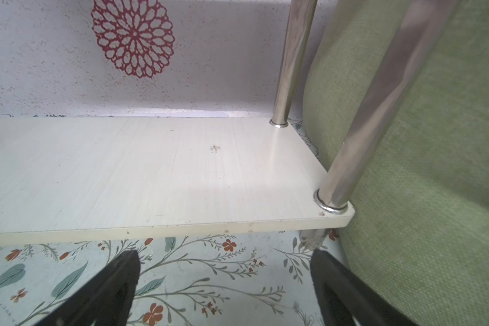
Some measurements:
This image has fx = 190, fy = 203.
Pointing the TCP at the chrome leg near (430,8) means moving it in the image up.
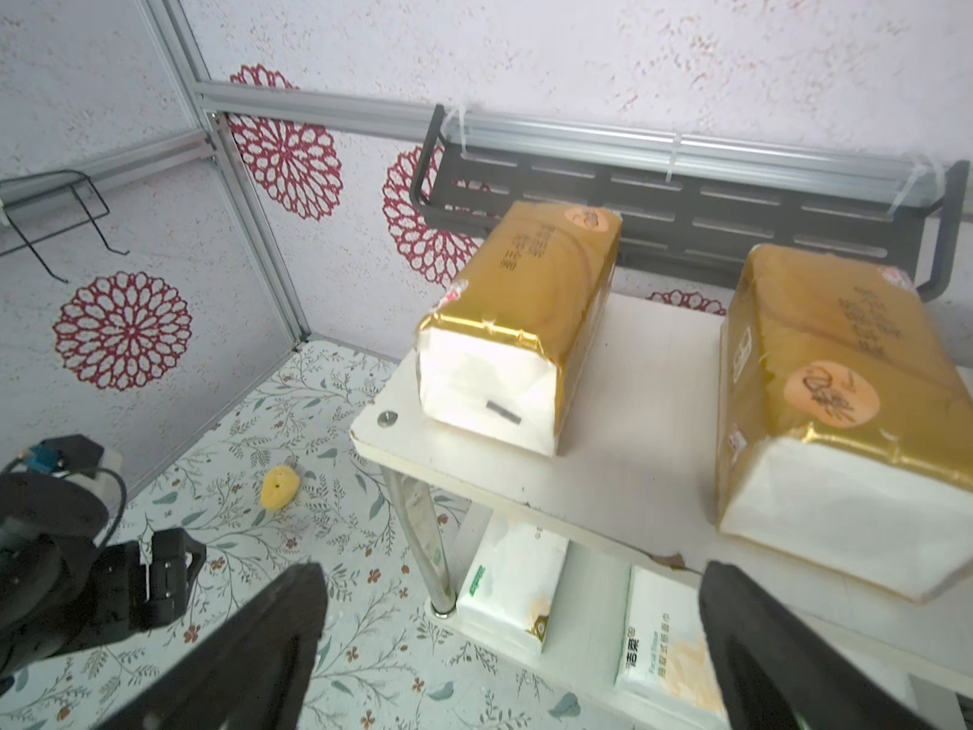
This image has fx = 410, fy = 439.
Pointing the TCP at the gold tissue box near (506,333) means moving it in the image up.
